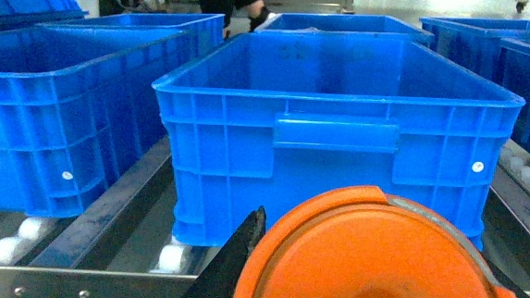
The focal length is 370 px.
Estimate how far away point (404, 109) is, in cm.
30.4
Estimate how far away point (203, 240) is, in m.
0.36
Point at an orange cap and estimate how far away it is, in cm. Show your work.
Pixel: (371, 277)
Edges: (243, 268), (488, 268)
Apparent span = 488 − 243 = 245 px
True span ≈ 4.3 cm
Depth = focal length × true span / apparent span = 370 × 4.3 / 245 = 6.5 cm
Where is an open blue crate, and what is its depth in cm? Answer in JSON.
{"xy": [338, 129], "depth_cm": 30.4}
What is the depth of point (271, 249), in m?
0.07
